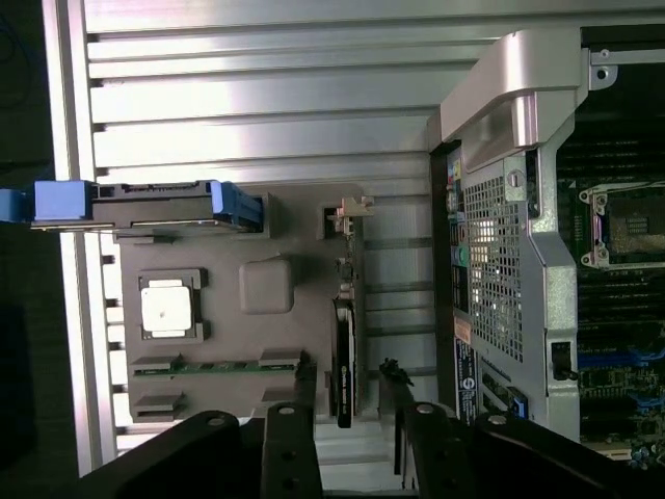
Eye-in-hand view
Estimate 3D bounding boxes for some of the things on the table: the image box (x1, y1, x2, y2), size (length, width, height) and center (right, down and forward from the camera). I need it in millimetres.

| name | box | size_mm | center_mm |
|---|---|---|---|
| silver computer case | [428, 28, 590, 440] | [223, 46, 165] | [114, 3, 283] |

